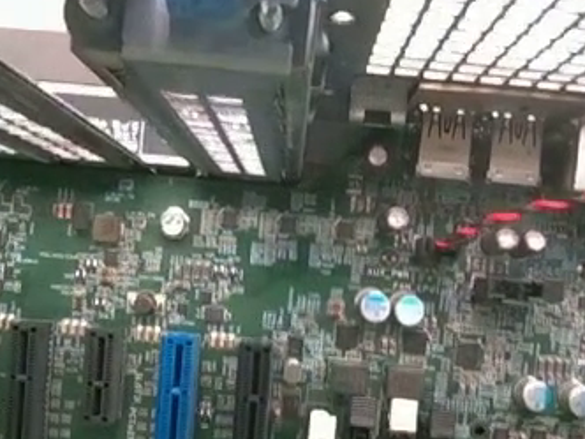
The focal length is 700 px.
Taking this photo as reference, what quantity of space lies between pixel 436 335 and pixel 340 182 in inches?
1.95

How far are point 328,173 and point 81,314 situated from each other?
78mm

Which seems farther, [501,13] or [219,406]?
[219,406]

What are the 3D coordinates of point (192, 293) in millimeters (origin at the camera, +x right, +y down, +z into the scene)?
(-27, 20, 190)

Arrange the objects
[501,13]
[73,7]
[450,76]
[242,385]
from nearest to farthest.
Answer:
[73,7]
[501,13]
[450,76]
[242,385]

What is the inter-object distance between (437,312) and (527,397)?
1.28 inches

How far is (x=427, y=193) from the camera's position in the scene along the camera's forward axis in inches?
7.48

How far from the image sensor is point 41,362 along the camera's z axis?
7.18 inches

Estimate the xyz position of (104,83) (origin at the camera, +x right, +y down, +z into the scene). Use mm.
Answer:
(-28, -20, 105)

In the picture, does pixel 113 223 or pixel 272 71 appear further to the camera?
pixel 113 223

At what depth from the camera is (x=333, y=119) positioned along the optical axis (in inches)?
6.80

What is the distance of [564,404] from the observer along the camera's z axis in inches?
7.17

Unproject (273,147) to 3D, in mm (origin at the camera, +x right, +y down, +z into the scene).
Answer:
(-4, -14, 136)

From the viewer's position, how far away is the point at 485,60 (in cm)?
13.8

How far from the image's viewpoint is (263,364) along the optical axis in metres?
0.180

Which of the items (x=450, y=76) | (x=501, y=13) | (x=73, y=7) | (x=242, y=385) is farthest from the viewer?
(x=242, y=385)

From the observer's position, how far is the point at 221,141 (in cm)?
13.6

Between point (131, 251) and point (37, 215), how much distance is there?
2.7 cm

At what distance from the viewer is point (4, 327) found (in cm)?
18.9

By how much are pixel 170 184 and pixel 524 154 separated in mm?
93

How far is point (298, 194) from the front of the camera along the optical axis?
0.628ft

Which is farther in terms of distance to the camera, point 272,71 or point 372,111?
point 372,111
